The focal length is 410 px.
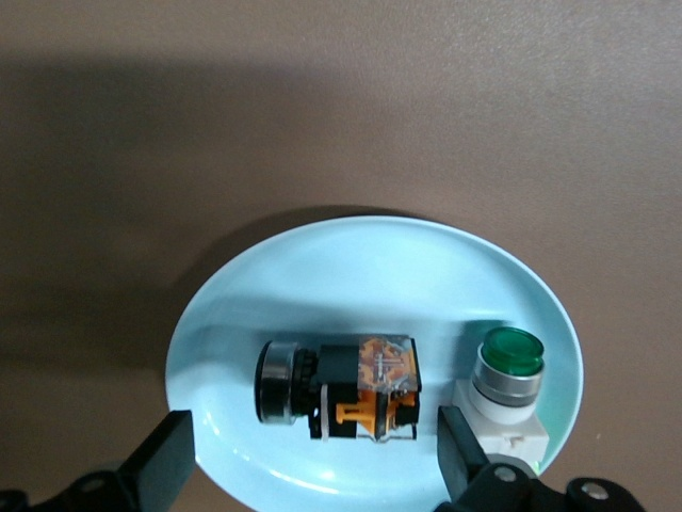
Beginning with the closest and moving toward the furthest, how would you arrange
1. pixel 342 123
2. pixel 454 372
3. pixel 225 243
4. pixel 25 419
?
pixel 342 123
pixel 225 243
pixel 454 372
pixel 25 419

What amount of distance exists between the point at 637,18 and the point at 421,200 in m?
0.092

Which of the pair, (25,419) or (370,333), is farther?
(25,419)

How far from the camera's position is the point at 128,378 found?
0.207 metres

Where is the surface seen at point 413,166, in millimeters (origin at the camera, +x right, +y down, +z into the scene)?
(27, -36, 160)

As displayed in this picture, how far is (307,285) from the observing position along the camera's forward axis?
17.9 centimetres

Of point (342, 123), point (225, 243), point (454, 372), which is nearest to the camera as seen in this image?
point (342, 123)

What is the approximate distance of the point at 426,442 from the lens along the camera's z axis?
0.215 metres

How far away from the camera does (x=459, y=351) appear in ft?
0.630

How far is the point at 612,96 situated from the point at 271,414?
0.178m

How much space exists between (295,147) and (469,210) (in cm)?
7.3

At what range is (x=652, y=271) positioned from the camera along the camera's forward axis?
176 mm

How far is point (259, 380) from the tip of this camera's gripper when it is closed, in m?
0.028

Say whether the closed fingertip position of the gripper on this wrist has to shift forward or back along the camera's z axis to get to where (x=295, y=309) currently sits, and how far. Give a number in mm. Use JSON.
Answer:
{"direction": "forward", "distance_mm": 20}

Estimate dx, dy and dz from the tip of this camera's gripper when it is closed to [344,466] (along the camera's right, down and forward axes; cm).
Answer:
(1.0, 5.1, 6.1)

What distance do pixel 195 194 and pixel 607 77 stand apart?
15.9 centimetres

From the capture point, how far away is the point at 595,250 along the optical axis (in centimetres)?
17.3

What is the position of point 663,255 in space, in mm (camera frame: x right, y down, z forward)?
(135, -2, 173)

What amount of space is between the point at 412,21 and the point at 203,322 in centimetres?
14.4

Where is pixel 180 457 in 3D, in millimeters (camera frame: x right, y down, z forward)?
(-55, 66, 137)

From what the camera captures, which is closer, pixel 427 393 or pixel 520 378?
pixel 520 378

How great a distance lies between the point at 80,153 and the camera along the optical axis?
0.160 m

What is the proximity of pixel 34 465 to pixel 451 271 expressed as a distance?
0.842 ft

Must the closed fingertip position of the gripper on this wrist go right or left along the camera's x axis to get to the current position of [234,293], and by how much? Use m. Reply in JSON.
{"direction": "left", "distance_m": 0.037}

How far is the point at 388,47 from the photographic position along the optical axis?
14.3 centimetres

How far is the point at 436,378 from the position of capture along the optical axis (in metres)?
0.199
